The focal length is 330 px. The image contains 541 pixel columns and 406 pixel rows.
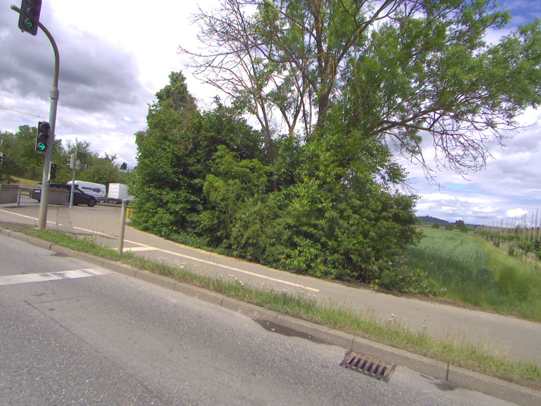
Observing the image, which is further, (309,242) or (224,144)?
(224,144)

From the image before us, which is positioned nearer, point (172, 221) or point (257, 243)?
point (257, 243)

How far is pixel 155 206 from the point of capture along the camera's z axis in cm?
1376

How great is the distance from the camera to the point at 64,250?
7.24 metres

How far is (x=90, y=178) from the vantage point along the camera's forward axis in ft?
145

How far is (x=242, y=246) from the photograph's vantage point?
11.3 meters

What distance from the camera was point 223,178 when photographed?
12.6 metres

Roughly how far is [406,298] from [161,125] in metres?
12.1

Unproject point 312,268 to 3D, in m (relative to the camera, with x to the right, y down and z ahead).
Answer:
(1.33, 1.97, 10.50)

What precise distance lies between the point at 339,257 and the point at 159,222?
23.8ft

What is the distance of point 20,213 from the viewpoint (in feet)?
45.9

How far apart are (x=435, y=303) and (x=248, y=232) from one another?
5.52m

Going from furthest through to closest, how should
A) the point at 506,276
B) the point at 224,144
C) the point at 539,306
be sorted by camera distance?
the point at 506,276 → the point at 224,144 → the point at 539,306

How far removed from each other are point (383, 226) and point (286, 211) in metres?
3.18

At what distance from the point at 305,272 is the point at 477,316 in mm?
4541

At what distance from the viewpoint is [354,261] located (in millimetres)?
10597

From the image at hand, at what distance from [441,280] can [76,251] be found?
37.3ft

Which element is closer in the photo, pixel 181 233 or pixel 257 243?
pixel 257 243

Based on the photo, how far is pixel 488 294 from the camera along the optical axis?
37.9 ft

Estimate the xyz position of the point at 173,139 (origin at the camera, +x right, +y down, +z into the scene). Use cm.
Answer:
(-396, -250, 1357)

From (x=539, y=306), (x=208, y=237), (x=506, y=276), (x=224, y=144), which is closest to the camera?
(x=539, y=306)

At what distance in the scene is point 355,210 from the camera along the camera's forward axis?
10.7 metres

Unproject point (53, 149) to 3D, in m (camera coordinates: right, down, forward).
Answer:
(-6.45, -1.52, 9.64)
